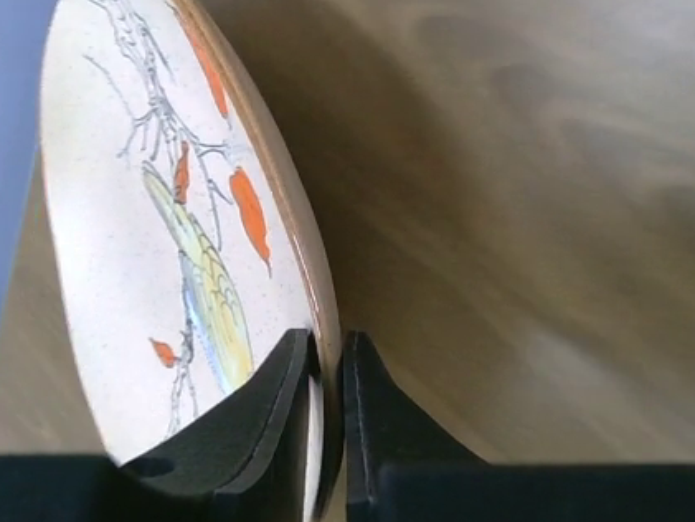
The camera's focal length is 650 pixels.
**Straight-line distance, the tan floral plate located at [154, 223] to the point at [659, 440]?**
about 16.9 cm

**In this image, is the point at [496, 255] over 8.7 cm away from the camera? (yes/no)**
yes

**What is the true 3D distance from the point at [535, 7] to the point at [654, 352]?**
about 9.1 cm

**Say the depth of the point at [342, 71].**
about 19.4 cm

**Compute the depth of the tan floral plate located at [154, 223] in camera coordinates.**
about 22.3 cm

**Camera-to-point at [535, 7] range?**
about 15.8 cm

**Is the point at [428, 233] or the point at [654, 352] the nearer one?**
the point at [654, 352]

